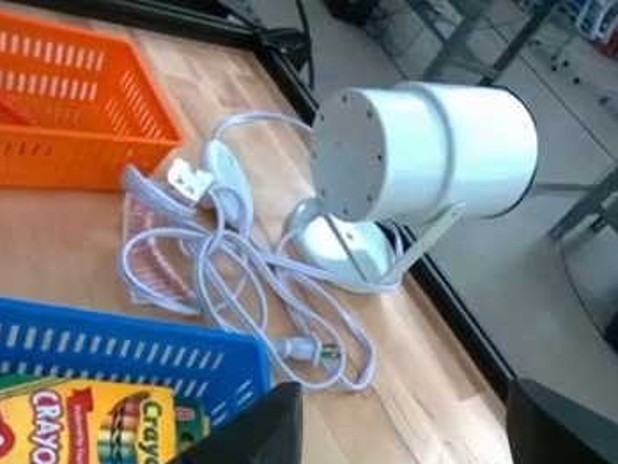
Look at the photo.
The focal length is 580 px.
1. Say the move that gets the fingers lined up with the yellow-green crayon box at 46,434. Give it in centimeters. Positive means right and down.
[-14.8, 7.9]
